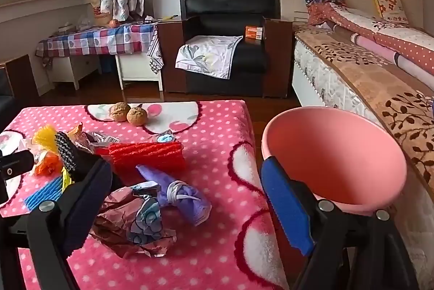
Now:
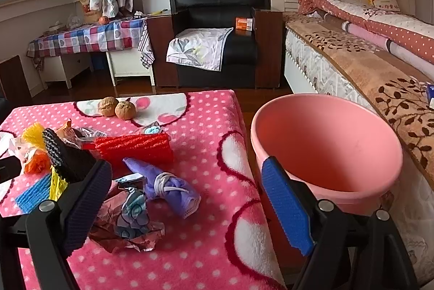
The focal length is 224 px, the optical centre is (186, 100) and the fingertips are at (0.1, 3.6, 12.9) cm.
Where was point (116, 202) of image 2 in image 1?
[130, 209]
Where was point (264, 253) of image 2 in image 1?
[272, 261]
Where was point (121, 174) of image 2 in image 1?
[135, 181]
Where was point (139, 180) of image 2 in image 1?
[153, 188]
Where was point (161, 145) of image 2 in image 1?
[174, 153]
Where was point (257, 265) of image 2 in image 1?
[265, 273]
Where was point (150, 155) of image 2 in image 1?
[162, 163]
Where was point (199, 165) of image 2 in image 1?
[210, 174]
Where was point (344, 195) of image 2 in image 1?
[349, 206]
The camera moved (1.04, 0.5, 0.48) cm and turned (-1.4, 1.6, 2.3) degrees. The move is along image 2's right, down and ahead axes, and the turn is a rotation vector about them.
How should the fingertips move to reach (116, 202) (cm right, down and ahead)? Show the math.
Match in image 1: (130, 209)
Lens distortion: too large to triangulate
Estimated depth: about 17.0 cm
Right of the camera: about -6.0 cm
Down from the camera: about 8.8 cm
Offset = (right, down, depth) - fingertips = (-6.0, 8.8, 17.0) - (0.1, 3.6, 12.9) = (-6.1, 5.2, 4.1) cm
Would closing now pinch that exact spot? no
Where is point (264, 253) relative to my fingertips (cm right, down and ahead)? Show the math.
Match in image 1: (272, 261)
Lens distortion: too large to triangulate
Estimated depth: about 14.8 cm
Right of the camera: about 6.6 cm
Down from the camera: about 13.0 cm
Offset = (right, down, depth) - fingertips = (6.6, 13.0, 14.8) - (0.1, 3.6, 12.9) = (6.5, 9.4, 1.9) cm
Would closing now pinch that exact spot? no
